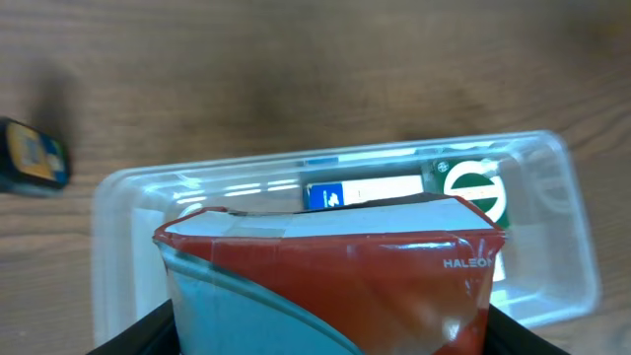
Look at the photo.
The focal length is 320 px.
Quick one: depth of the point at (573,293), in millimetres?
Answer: 330 mm.
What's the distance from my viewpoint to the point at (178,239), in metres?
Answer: 0.060 m.
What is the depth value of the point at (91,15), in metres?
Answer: 0.286 m.
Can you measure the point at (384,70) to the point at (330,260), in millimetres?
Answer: 308 mm.
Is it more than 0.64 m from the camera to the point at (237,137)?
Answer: No.
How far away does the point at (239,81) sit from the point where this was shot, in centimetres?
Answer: 30.1 cm.
